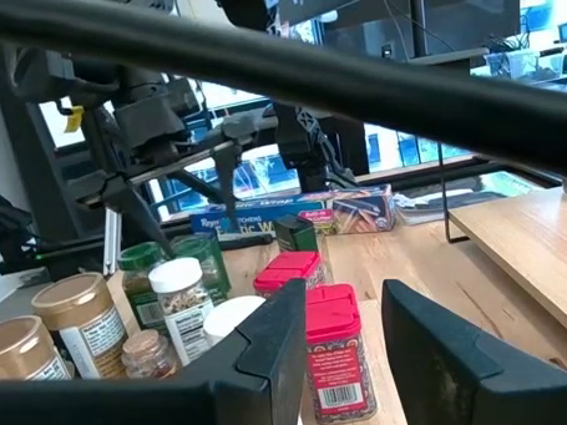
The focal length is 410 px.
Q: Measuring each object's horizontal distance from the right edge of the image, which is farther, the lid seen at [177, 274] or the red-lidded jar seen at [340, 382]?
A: the lid
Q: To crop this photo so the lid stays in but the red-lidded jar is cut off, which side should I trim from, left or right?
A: right
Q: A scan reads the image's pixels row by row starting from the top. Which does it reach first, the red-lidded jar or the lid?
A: the lid
